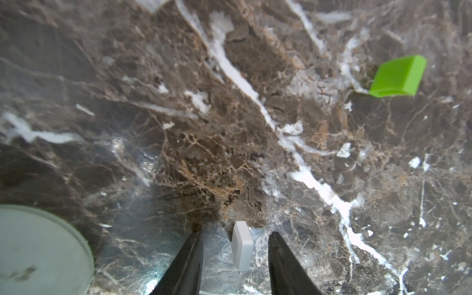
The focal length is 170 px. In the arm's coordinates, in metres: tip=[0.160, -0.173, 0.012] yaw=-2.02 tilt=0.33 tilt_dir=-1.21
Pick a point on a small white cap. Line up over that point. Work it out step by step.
Small white cap: pixel (241, 245)
Spot straight below the gripper: (234, 240)
Offset right in the picture ≈ 0.001 m
Offset up in the picture ≈ 0.006 m (measured parallel to the ground, though from here the point appears below the landing spot)
Picture right, in the arm's axes = (cos(yaw), sin(yaw)) = (cos(-2.02), sin(-2.02)) = (-0.434, -0.901)
Picture up, in the arm's axes = (-sin(yaw), cos(yaw)) = (0.901, -0.434)
Move = offset right × picture right + offset up × picture up = 0.001 × (-0.434, -0.901) + 0.006 × (0.901, -0.434) = (0.005, -0.004) m
Target = tip + move = (0.160, -0.173) + (0.005, -0.004) = (0.165, -0.177) m
Length of the move = √(0.005² + (-0.004)²) = 0.006 m
Lined up to begin with (within 0.02 m)? 0.006 < 0.02, so yes
